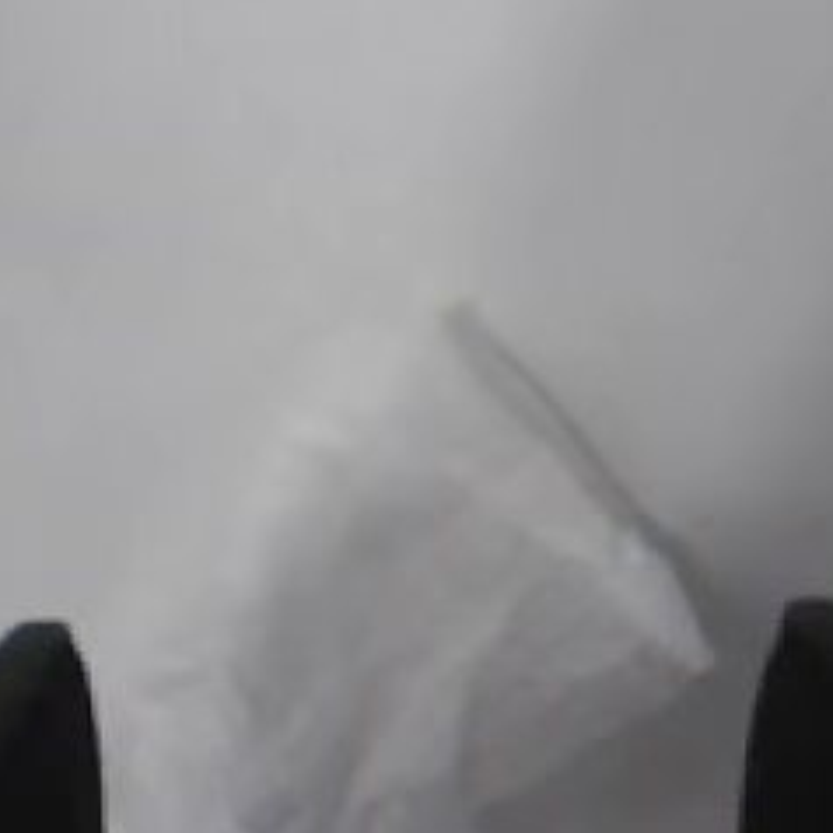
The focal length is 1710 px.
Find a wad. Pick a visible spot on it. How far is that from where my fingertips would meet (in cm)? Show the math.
Where the fingertips would meet: at (424, 755), depth: about 12.1 cm
Wad: at (418, 649), depth: about 18.3 cm
Forward = object depth - fingertip depth = 18.3 - 12.1 = 6.2 cm
Right of the fingertips: about -0.1 cm
Down from the fingertips: about 0.2 cm
Straight-line distance = sqrt(forward^2 + right^2 + down^2) = sqrt(6.2^2 + (-0.1)^2 + 0.2^2) = 6.2 cm
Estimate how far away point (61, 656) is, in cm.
11.0
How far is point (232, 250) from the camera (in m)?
0.177
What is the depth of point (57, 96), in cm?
17.6
